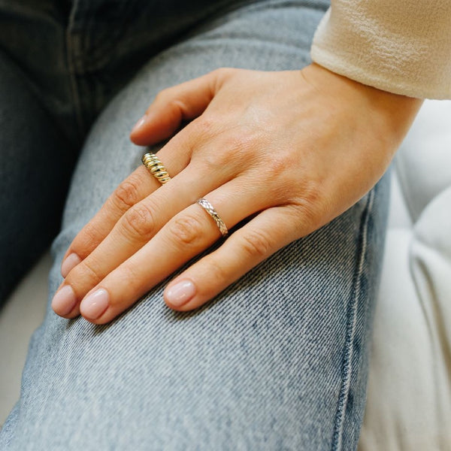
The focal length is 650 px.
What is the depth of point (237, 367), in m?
0.263
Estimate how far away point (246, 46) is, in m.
0.367
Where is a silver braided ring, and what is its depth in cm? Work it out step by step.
Location: (213, 216)
Edge pixels: (201, 198), (227, 234)
Apparent size = sqrt((227 - 201)^2 + (234 - 198)^2) = 44 px
Real size: about 1.9 cm
Distance from the camera = focal length * real size / apparent size = 650 * 1.9 / 44 = 28.1 cm
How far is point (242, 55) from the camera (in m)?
0.364
